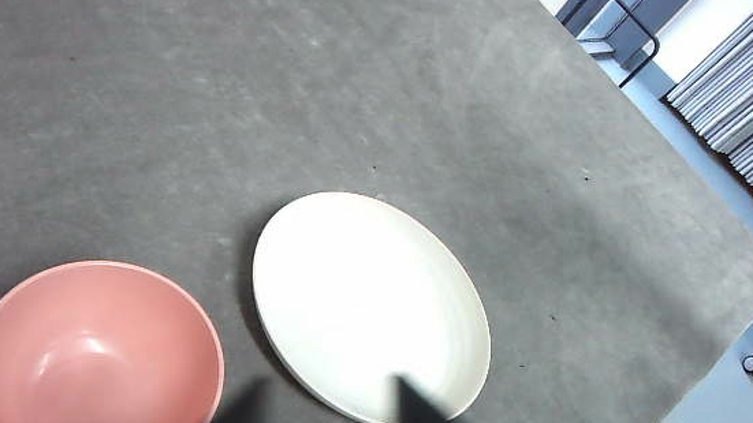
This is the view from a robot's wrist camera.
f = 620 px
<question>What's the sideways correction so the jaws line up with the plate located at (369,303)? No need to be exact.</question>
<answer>Right 1 in.</answer>
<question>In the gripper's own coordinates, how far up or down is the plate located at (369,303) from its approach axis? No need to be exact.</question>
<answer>Down 6 in.</answer>
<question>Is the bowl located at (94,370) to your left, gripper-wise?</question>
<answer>Yes.</answer>
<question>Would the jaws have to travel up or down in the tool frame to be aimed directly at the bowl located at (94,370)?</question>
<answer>Down.</answer>
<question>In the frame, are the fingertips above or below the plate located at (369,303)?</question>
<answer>Below.</answer>
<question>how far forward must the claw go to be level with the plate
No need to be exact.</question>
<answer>13 in.</answer>
